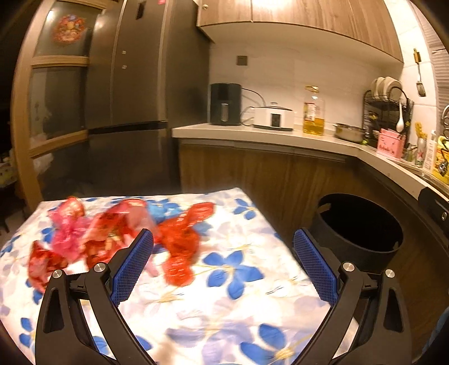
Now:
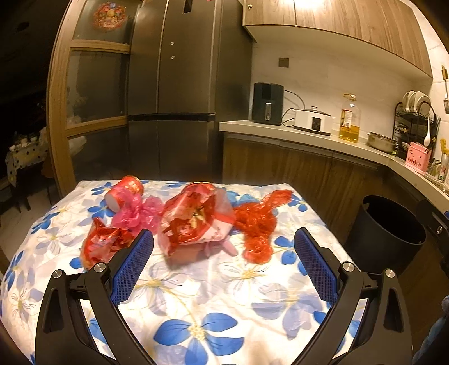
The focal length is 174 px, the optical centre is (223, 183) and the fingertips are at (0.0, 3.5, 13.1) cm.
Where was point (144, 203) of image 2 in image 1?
[75, 224]
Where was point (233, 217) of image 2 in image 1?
[155, 235]
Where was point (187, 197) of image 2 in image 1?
[99, 219]
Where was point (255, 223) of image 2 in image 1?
[171, 242]
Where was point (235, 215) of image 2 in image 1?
[159, 232]
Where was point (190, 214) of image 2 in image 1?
[106, 235]
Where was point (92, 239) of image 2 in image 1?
[31, 261]
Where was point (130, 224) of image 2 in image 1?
[63, 245]
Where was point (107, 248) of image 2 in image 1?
[44, 268]
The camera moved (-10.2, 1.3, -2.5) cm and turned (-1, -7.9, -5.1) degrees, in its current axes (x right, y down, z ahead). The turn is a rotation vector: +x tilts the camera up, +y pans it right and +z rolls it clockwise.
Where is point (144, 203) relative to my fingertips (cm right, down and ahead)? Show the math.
Same point in image 1: (75, 224)
Lens distortion: too large to triangulate
Depth by eye ≈ 28.4 cm
Right of the camera ≈ -14.0 cm
Down from the camera ≈ 3.5 cm
From the fingertips = (right, down, depth) - fingertips = (-14.0, 3.5, 28.4) - (0.0, 3.5, 13.1) = (-14.0, 0.0, 15.3) cm
Would the fingertips close on that exact spot? no
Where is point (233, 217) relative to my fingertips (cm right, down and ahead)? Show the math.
Same point in image 1: (155, 235)
Lens distortion: too large to triangulate
Depth by eye ≈ 31.2 cm
Right of the camera = (x - centre x) * depth / focal length = (233 - 223) * 31.2 / 174 = 1.8 cm
Down from the camera = (y - centre y) * depth / focal length = (217 - 183) * 31.2 / 174 = 6.1 cm
From the fingertips = (right, down, depth) - fingertips = (1.8, 6.1, 31.2) - (0.0, 3.5, 13.1) = (1.8, 2.6, 18.1) cm
Would the fingertips close on that exact spot? no
